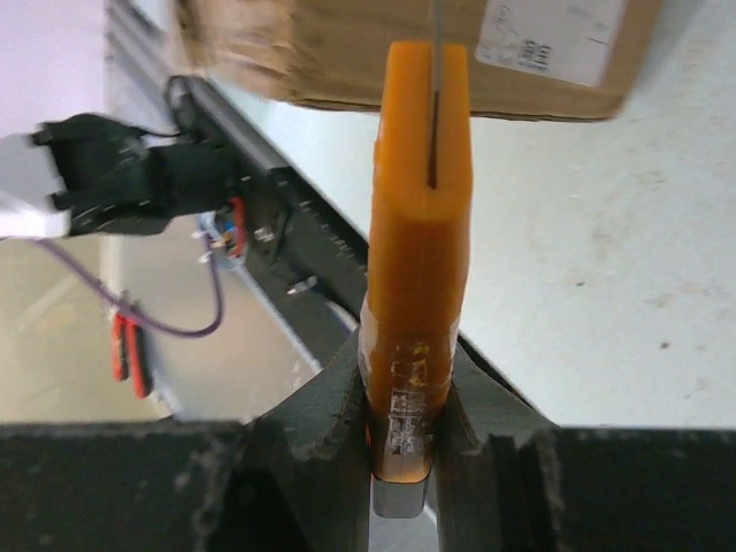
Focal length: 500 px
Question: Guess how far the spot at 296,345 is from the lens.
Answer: I'd say 46.2 cm.

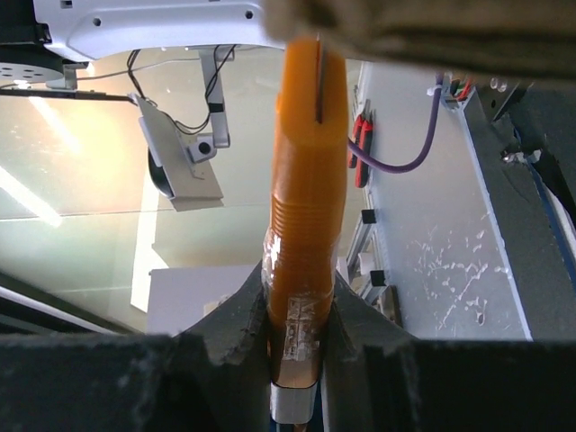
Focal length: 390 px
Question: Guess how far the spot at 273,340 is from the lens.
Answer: I'd say 8.8 cm.

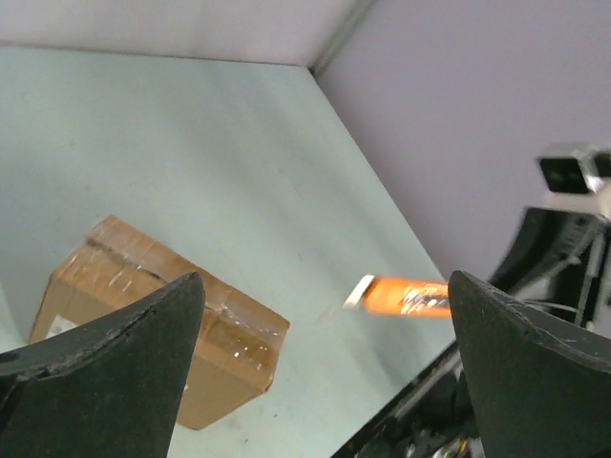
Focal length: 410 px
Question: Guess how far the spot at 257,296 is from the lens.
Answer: I'd say 59.9 cm.

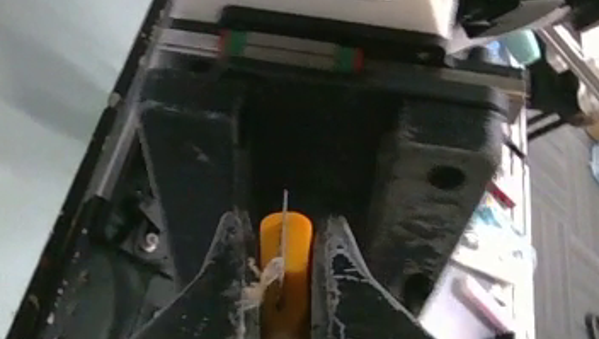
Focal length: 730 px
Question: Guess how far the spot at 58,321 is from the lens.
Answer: I'd say 48.7 cm.

